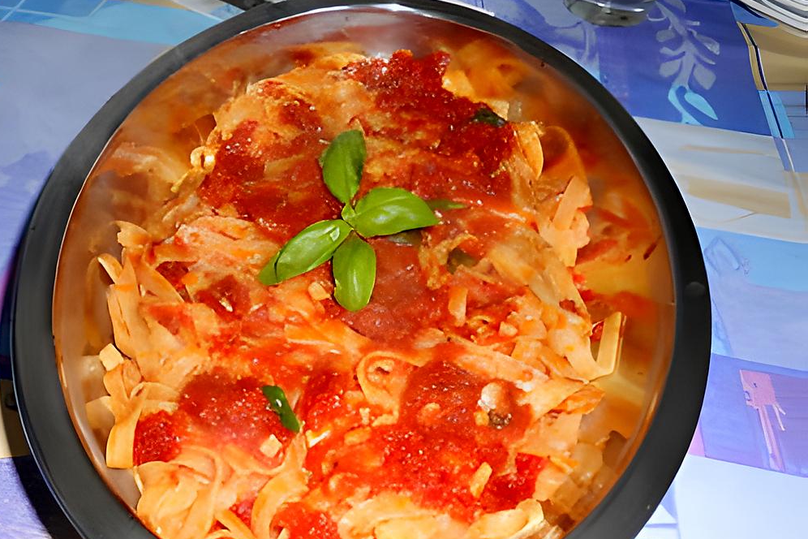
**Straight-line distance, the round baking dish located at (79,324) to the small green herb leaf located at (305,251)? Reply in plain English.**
The direct distance between the round baking dish located at (79,324) and the small green herb leaf located at (305,251) works out to 103 millimetres.

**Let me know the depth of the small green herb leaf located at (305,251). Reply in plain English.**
From where the picture was taken, the small green herb leaf located at (305,251) is about 517 millimetres away.

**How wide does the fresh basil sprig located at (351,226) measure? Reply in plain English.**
The fresh basil sprig located at (351,226) is roughly 65 millimetres across.

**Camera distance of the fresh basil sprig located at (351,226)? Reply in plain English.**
The fresh basil sprig located at (351,226) is at a depth of 525 millimetres.

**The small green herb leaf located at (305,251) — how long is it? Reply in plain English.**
In the real world, the longest dimension of the small green herb leaf located at (305,251) is about 46 millimetres.

